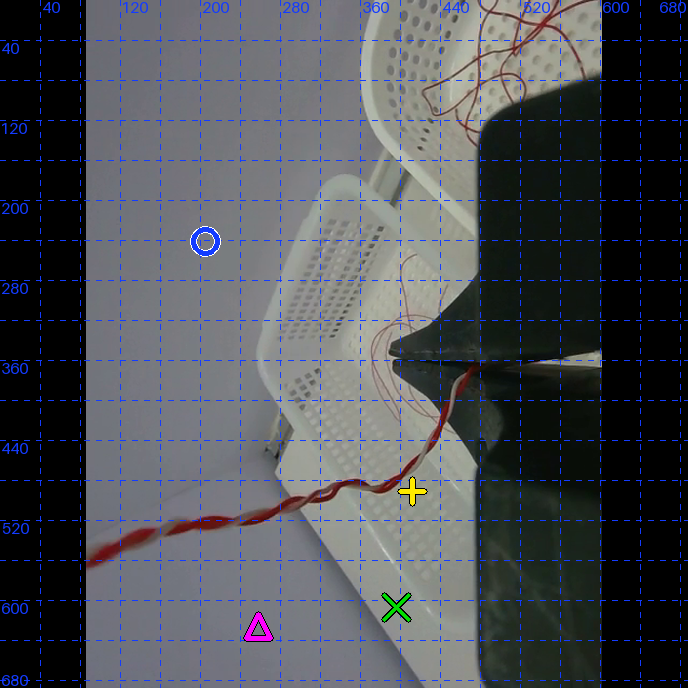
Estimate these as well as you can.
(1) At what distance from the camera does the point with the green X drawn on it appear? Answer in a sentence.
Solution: Relative to the camera, the point with the green X drawn on it sits at a depth of 583 mm.
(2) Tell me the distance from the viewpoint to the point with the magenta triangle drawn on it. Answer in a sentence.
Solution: From the viewpoint of this photo, the point with the magenta triangle drawn on it is 579 mm away.
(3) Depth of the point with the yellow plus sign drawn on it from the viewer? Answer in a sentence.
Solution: The z-distance from the camera to the point with the yellow plus sign drawn on it is 444 mm.
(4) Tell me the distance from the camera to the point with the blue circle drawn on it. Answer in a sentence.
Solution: From the viewpoint of this photo, the point with the blue circle drawn on it is 364 mm away.
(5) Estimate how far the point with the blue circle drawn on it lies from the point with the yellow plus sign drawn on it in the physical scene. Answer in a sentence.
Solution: Measured in 3D, the distance from the point with the yellow plus sign drawn on it to the point with the blue circle drawn on it is 319 mm.
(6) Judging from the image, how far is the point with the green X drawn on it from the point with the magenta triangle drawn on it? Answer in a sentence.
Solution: The point with the magenta triangle drawn on it lies at a distance from the point with the green X drawn on it of about 191 mm.
